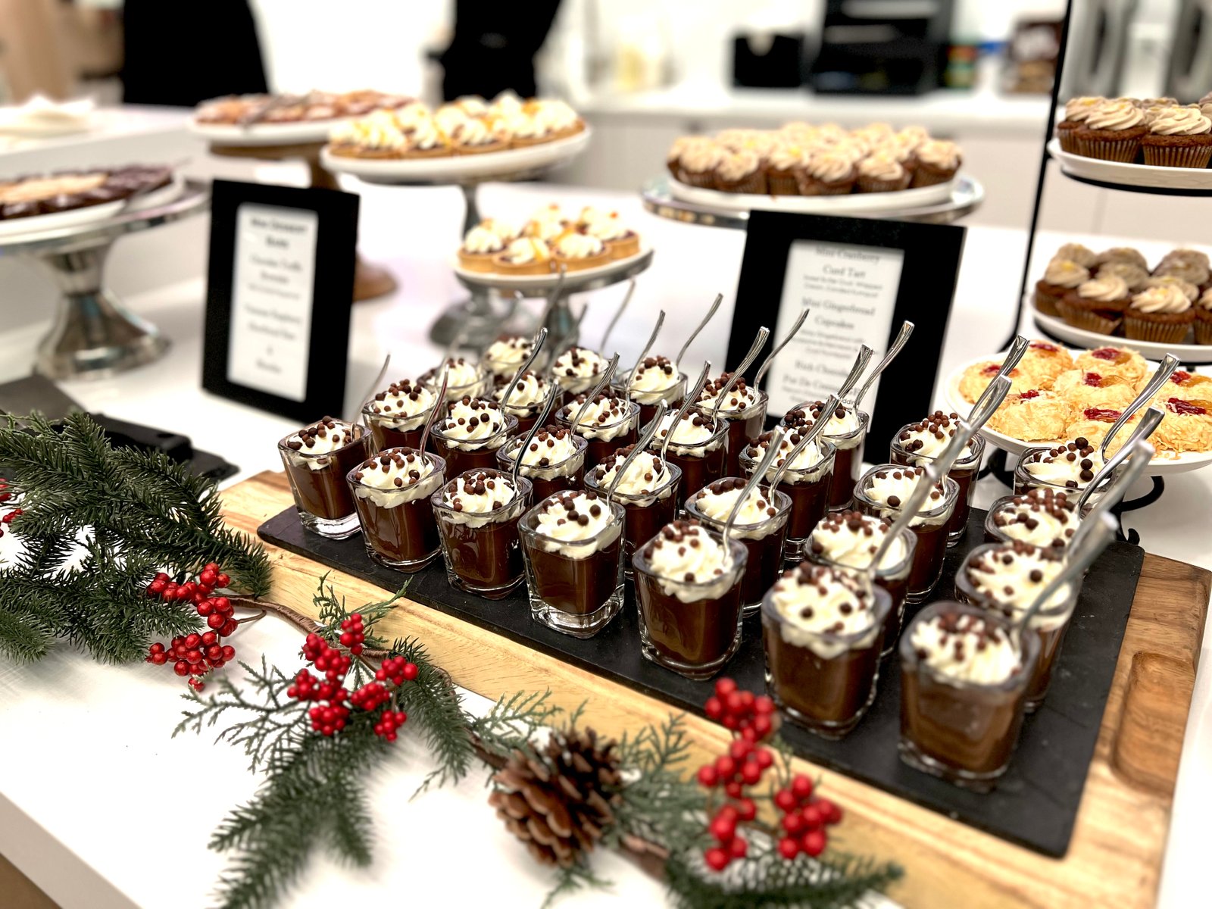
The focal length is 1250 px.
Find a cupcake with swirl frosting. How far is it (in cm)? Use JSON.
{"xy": [1159, 315], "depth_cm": 78.5}
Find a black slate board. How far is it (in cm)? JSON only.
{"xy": [870, 745], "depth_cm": 55.9}
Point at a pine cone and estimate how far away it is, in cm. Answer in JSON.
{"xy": [559, 795], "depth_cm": 54.6}
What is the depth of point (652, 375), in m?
0.784
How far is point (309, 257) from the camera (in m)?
0.888
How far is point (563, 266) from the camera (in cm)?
89.2
